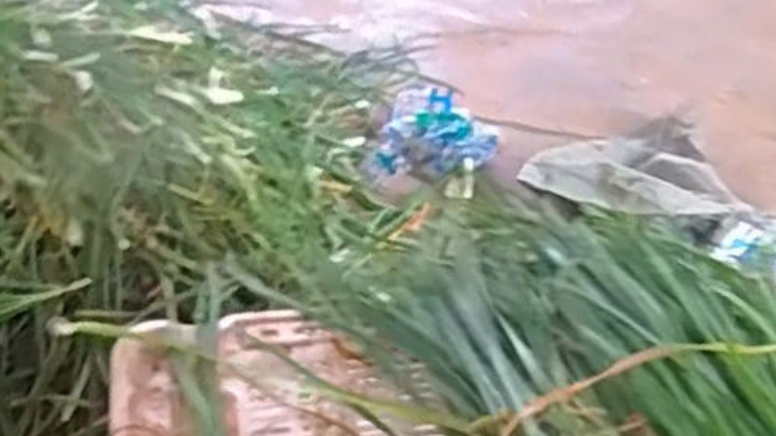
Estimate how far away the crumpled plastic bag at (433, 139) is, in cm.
148.7
